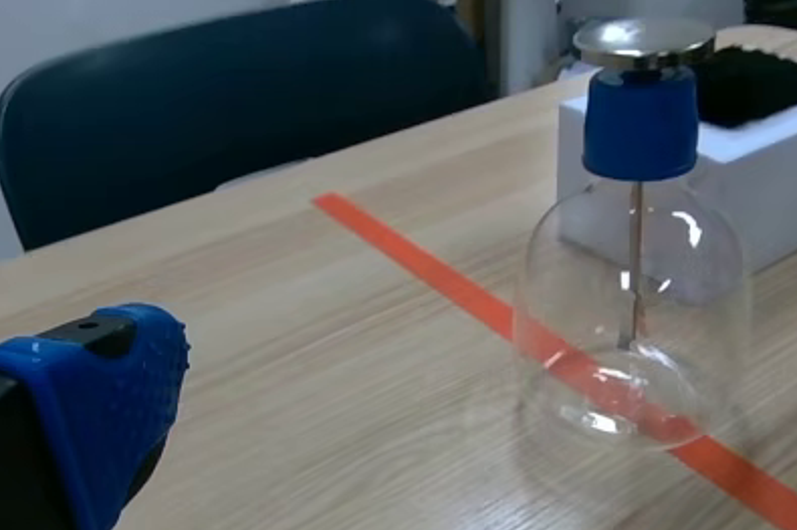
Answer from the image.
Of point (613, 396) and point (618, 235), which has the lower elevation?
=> Of point (613, 396) and point (618, 235), point (613, 396) is lower.
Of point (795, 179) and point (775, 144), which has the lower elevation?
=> The one that's lower is point (795, 179).
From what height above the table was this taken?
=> The camera is 0.226 m above the table.
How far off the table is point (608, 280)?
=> Point (608, 280) is 0.077 m above the table.
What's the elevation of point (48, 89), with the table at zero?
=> Relative to the table, the height of point (48, 89) is 0.065 m.
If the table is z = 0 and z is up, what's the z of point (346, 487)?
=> Point (346, 487) is 0.000 m above the table.
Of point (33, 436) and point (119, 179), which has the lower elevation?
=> Of point (33, 436) and point (119, 179), point (119, 179) is lower.
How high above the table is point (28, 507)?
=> Point (28, 507) is 0.167 m above the table.
